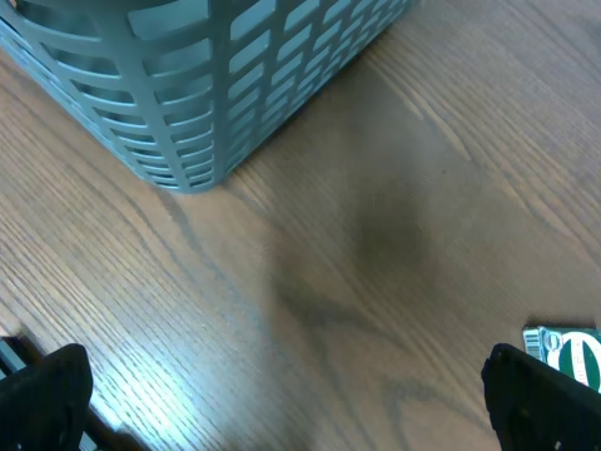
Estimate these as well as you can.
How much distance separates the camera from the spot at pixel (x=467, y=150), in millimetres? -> Close to 403mm.
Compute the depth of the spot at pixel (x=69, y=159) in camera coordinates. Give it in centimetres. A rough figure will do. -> About 34cm from the camera.
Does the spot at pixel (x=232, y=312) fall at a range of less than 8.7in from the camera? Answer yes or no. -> No
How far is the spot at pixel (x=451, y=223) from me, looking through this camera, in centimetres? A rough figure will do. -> Looks like 38cm.
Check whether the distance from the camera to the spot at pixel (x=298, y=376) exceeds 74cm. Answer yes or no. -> No
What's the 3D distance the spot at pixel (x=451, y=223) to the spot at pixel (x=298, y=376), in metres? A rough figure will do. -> Close to 0.19m.
